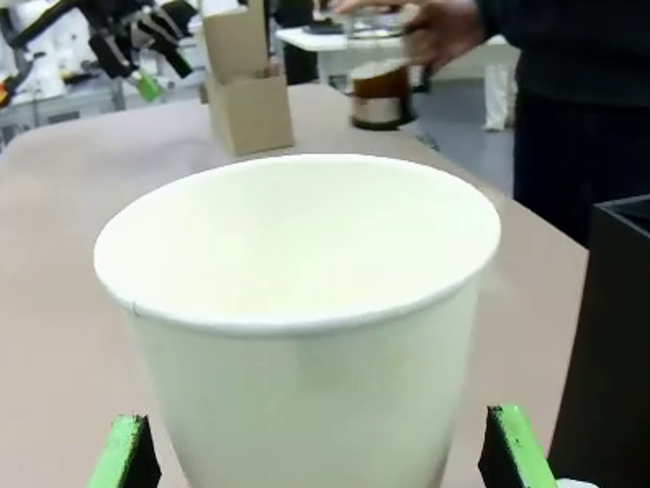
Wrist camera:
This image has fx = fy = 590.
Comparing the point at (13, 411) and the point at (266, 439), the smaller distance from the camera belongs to the point at (266, 439).
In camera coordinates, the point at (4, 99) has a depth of 2078 mm.
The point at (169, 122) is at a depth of 957 mm.
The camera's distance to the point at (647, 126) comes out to 500 mm.
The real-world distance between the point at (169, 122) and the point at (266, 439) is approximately 921 mm.
